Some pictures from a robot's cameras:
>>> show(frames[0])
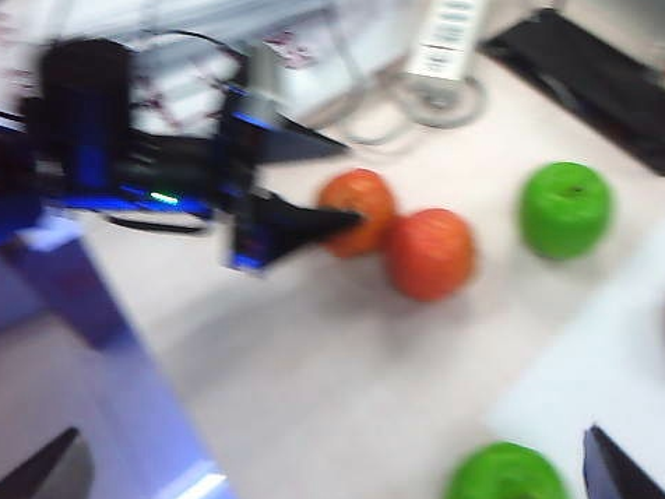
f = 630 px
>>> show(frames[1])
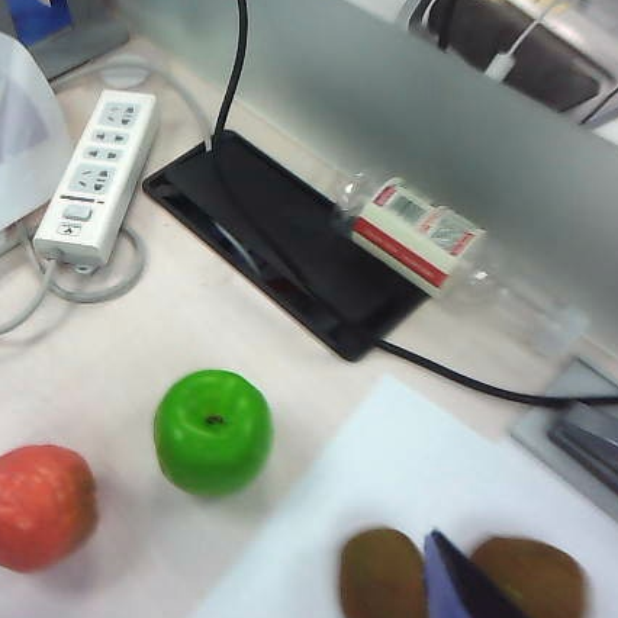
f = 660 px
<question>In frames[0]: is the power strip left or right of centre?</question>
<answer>right</answer>
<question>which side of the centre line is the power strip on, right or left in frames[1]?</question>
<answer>left</answer>
